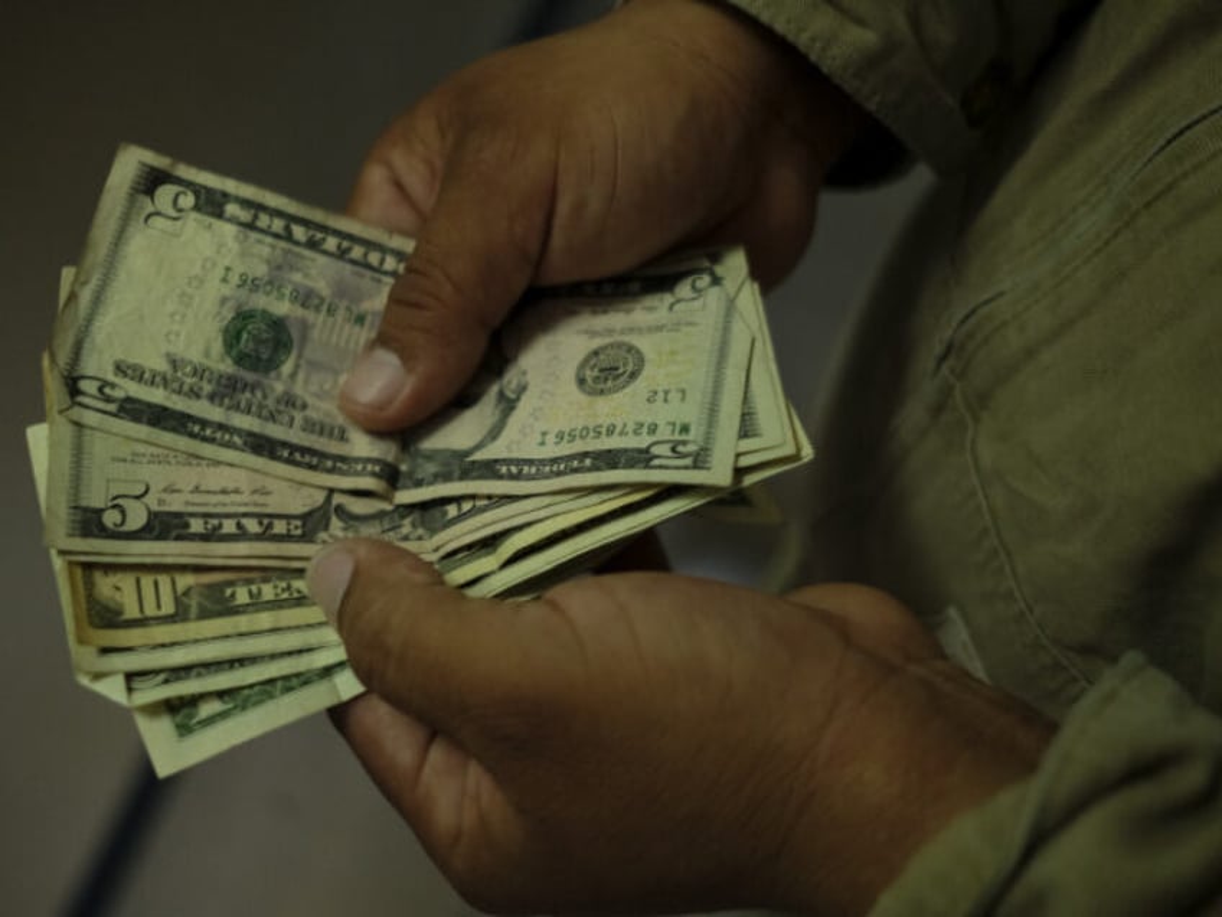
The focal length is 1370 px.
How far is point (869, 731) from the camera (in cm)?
21.2
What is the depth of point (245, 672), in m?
0.272
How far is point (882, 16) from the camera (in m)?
0.263
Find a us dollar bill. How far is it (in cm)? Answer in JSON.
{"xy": [304, 309], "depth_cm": 29.7}
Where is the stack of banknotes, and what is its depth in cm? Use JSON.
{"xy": [288, 476], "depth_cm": 28.7}
